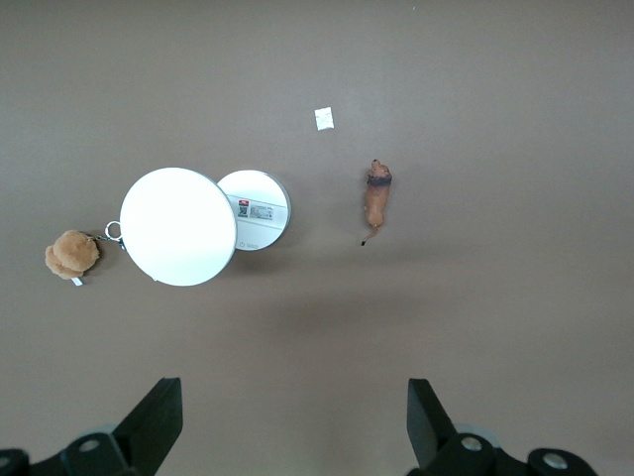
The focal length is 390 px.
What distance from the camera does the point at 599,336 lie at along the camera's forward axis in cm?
60.1

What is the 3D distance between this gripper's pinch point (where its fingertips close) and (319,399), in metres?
0.518

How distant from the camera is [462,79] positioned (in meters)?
0.543

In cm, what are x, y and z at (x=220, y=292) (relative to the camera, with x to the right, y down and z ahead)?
(-16.0, 8.0, 61.7)

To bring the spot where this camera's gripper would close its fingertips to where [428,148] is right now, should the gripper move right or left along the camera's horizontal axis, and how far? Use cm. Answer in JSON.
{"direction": "right", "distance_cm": 16.9}

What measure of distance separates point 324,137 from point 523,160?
0.965ft

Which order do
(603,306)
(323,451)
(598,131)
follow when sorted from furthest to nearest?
1. (323,451)
2. (603,306)
3. (598,131)

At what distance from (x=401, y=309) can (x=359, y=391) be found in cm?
15.7

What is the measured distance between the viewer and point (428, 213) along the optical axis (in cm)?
58.0

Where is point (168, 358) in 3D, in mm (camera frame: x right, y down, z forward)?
(-254, 195, 641)

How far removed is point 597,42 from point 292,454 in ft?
2.586

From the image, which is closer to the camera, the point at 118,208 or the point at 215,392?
the point at 118,208

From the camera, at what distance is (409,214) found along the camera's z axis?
22.88 inches

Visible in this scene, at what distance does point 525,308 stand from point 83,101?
0.748 meters

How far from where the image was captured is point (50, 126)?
1.905 feet

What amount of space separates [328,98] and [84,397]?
0.645 meters

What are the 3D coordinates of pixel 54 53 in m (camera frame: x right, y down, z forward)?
(-0.390, -0.279, 0.561)

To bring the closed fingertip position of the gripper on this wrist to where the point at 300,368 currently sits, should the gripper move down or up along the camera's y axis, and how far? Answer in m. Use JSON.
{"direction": "down", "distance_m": 0.146}

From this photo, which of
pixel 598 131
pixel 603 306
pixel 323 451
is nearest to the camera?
pixel 598 131

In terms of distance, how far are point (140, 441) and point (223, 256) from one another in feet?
0.876

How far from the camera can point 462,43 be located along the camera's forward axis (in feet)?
1.753

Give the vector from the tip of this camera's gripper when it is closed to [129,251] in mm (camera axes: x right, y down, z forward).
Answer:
(-180, -53, 217)

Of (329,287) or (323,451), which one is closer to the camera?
(329,287)

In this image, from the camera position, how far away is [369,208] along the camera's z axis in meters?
0.543

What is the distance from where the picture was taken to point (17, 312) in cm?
63.8

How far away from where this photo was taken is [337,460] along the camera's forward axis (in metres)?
0.662

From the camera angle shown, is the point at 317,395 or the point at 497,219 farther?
the point at 317,395
